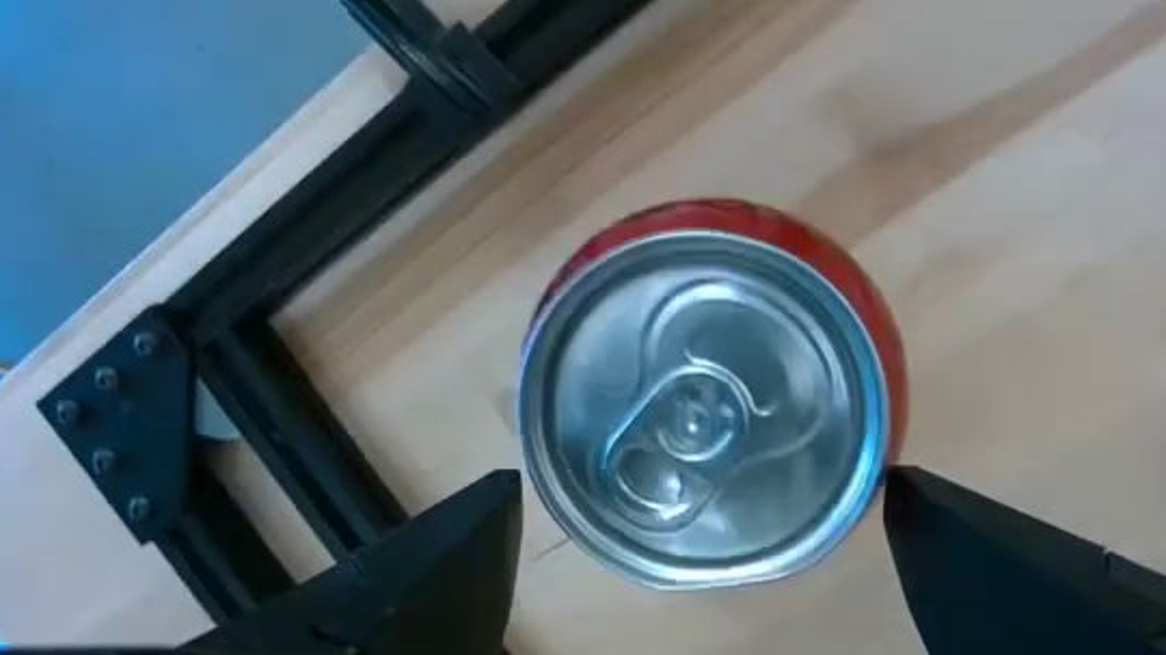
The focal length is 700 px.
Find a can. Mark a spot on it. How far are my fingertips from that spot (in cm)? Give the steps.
Where the fingertips would meet: pixel (711, 502), depth ≈ 11.0 cm
Can: pixel (711, 394), depth ≈ 10.7 cm
Ahead = object depth - fingertip depth = 10.7 - 11.0 = -0.3 cm
Right of the fingertips ≈ 0.0 cm
Down from the fingertips ≈ -1.7 cm
Straight-line distance = √(ahead² + right² + down²) = √((-0.3)² + 0.0² + (-1.7)²) = 1.7 cm
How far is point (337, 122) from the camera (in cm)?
21.2
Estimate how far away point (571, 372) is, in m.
0.110
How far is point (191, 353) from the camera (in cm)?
22.8
